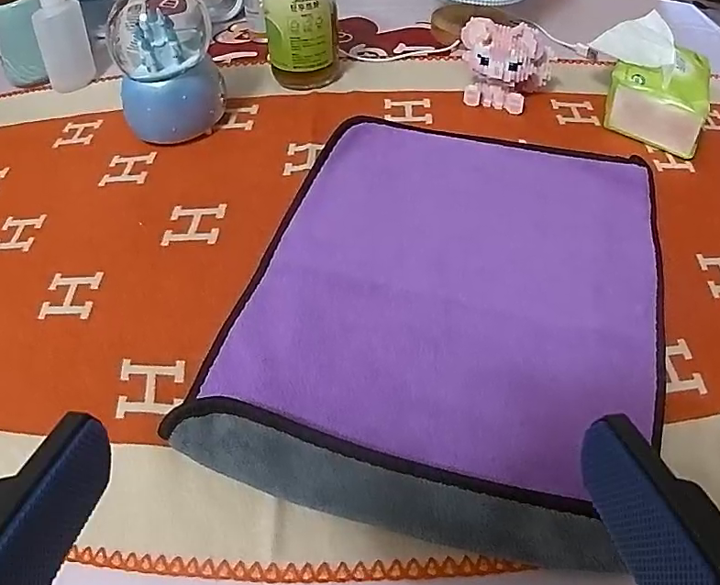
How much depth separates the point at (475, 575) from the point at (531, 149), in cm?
20.2 cm

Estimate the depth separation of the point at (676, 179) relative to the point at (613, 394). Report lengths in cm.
13.1 cm

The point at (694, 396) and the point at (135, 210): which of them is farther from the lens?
the point at (135, 210)

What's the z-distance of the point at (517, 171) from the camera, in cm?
46.0 cm

